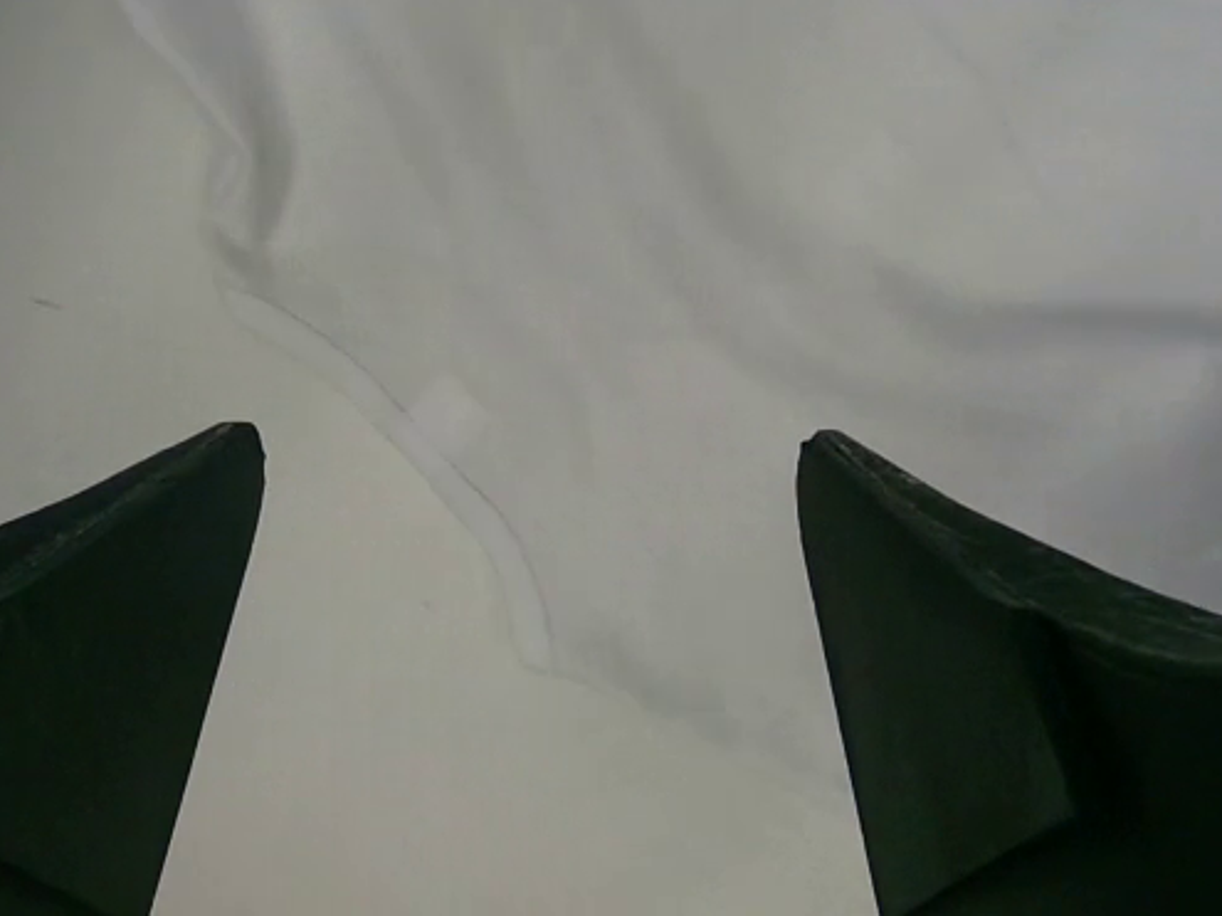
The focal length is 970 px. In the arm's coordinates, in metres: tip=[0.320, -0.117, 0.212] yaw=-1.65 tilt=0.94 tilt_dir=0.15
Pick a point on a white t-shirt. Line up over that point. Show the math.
White t-shirt: pixel (697, 99)
Going straight down, the gripper lands at: (714, 400)
Error right in the image: about -0.005 m
Error up in the image: about 0.103 m
Image right, in the arm's axes = (cos(yaw), sin(yaw)) = (cos(-1.65), sin(-1.65)) = (-0.079, -0.997)
Image up, in the arm's axes = (-sin(yaw), cos(yaw)) = (0.997, -0.079)
Move = error right * image right + error up * image up = -0.005 * (-0.079, -0.997) + 0.103 * (0.997, -0.079) = (0.103, -0.003) m
Target = tip + move = (0.320, -0.117) + (0.103, -0.003) = (0.423, -0.120) m
Distance to move = sqrt(0.103^2 + (-0.003)^2) = 0.103 m
Lined up already (within 0.02 m)? 0.103 >= 0.02, so no
